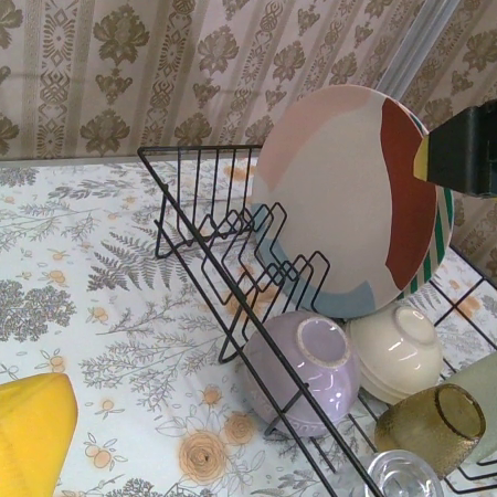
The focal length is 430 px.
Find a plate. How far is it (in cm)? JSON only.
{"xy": [336, 159], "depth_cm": 46.9}
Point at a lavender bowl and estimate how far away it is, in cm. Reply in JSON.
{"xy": [314, 345], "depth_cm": 37.0}
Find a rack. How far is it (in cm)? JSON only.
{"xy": [199, 238], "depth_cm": 37.4}
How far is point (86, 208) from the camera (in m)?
0.507
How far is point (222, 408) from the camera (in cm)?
39.2
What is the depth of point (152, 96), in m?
0.601
